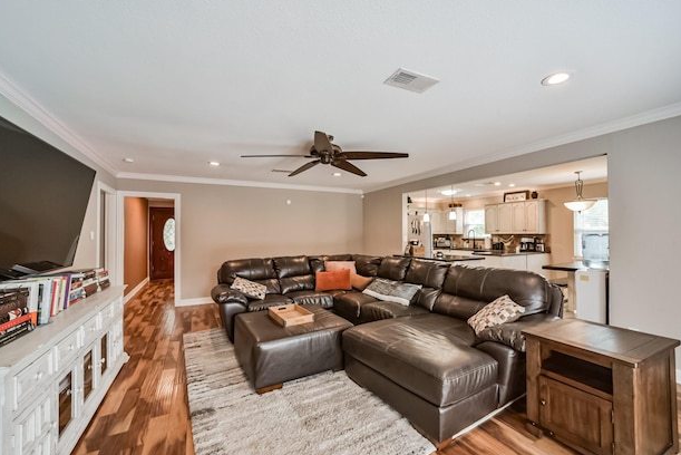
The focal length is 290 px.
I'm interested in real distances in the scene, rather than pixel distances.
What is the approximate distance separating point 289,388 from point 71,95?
3.01 meters

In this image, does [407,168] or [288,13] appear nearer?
[288,13]

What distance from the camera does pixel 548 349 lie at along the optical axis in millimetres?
1874

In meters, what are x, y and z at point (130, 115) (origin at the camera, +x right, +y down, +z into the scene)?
(-1.95, -1.04, 2.63)

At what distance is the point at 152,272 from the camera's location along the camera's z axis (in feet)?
27.5

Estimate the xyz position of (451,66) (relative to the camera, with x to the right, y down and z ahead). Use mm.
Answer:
(745, -1076, 1939)

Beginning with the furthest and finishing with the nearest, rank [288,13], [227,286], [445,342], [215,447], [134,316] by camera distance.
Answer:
1. [134,316]
2. [227,286]
3. [445,342]
4. [215,447]
5. [288,13]

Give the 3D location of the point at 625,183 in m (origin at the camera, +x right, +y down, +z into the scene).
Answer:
(2.89, -0.44, 2.96)

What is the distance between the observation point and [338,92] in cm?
227

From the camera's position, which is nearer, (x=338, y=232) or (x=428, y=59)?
(x=428, y=59)

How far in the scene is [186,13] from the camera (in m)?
1.43

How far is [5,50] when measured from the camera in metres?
1.68

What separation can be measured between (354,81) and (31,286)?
244 centimetres

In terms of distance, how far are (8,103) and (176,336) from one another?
9.63 ft

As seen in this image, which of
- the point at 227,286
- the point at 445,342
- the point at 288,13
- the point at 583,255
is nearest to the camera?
the point at 288,13

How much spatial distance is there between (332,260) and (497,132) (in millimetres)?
3041

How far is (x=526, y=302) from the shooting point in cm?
258

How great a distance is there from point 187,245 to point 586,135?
248 inches

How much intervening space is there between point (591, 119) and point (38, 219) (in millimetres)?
5143

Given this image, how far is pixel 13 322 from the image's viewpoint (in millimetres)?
1459

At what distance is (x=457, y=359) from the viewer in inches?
76.7

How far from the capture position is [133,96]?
2281 millimetres

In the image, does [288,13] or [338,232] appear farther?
[338,232]
